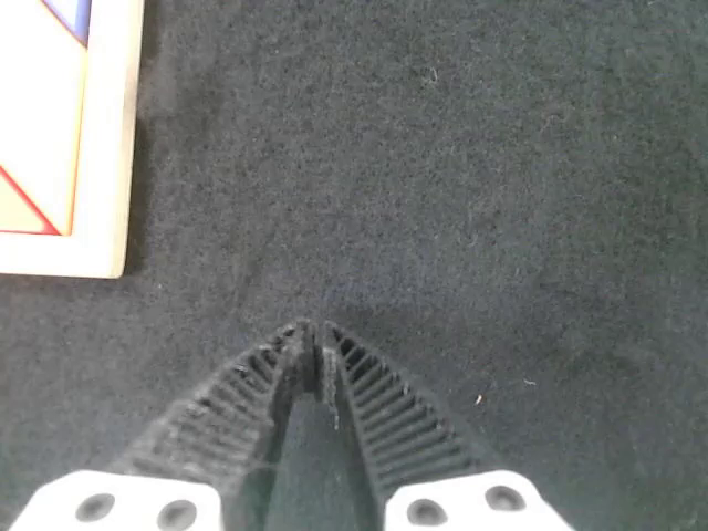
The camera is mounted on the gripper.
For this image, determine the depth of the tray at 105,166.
134 mm.

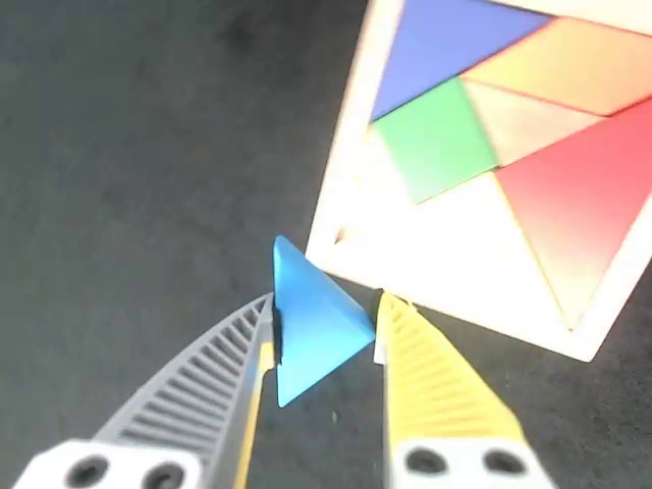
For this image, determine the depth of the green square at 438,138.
173 mm.

